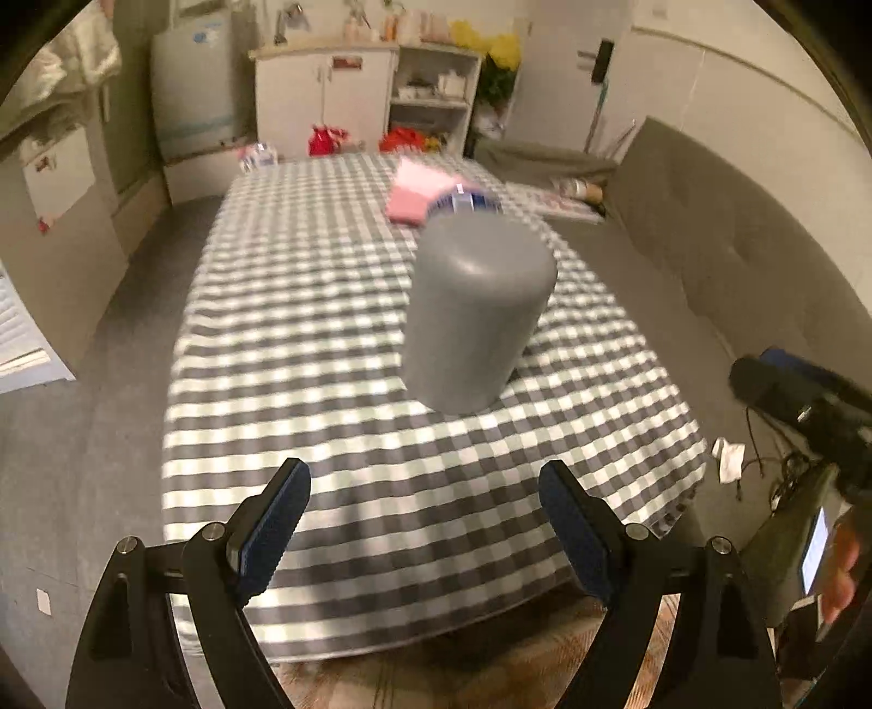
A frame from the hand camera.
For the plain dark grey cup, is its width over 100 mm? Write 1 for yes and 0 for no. 0
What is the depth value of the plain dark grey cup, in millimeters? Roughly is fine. 130 mm.
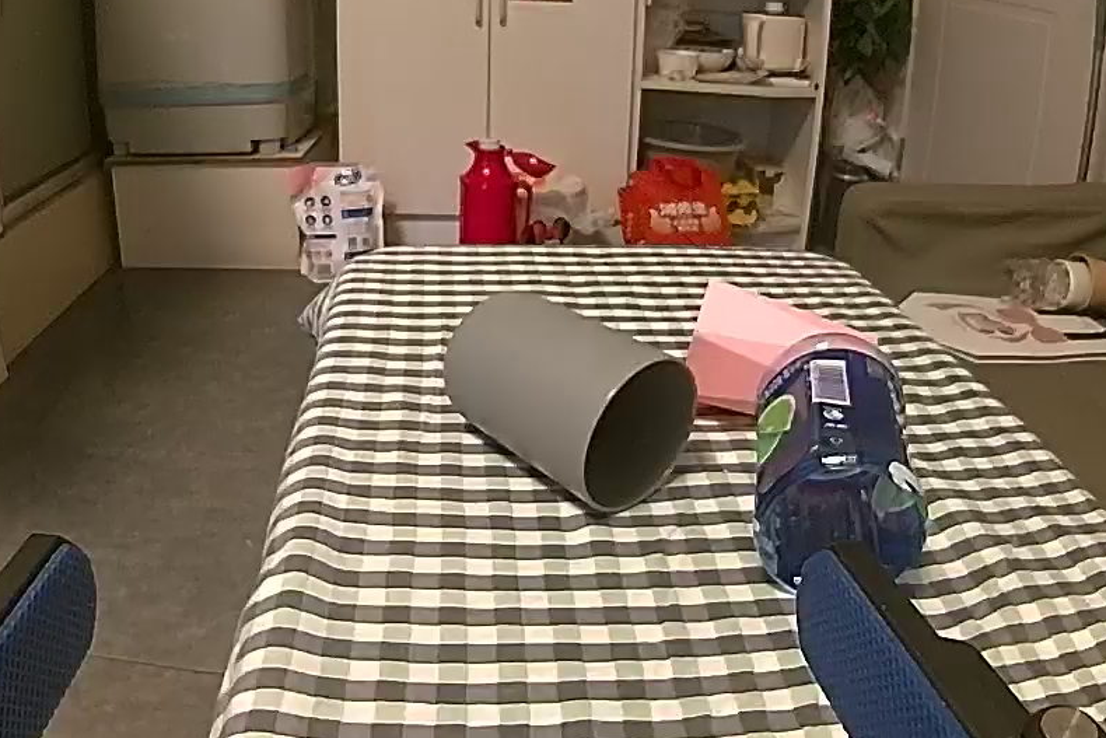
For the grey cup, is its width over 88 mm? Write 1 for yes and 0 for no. 0
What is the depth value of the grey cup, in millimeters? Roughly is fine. 346 mm.
